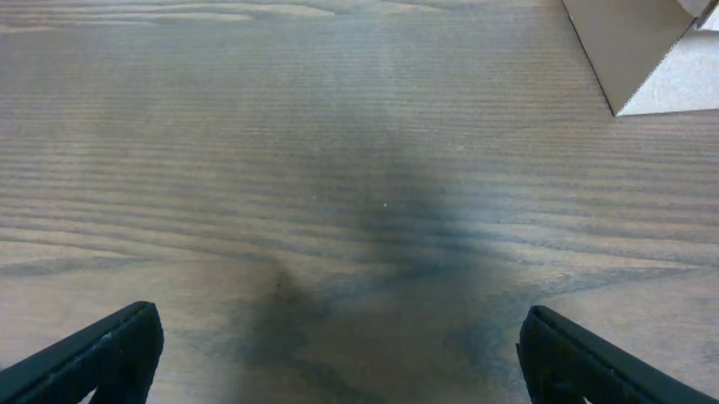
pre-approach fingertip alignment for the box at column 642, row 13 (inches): 6.3 to the right / 2.6 up
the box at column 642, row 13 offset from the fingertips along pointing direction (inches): 5.9
